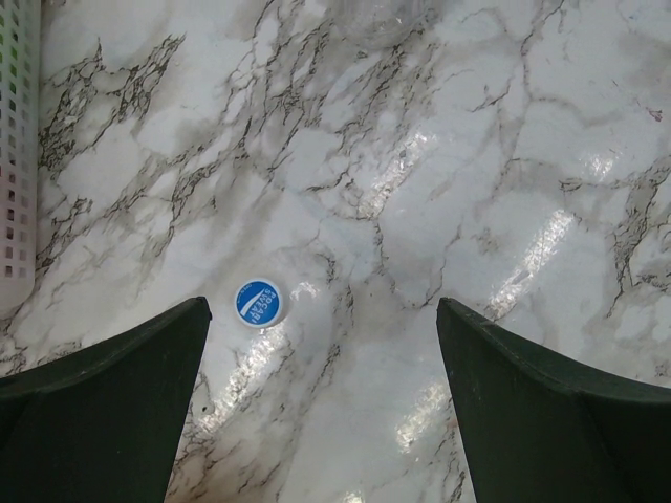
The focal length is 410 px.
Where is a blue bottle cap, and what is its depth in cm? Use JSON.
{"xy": [257, 298], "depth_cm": 23.2}
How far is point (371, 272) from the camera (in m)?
0.246
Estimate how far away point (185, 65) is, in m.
0.265
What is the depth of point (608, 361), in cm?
23.4
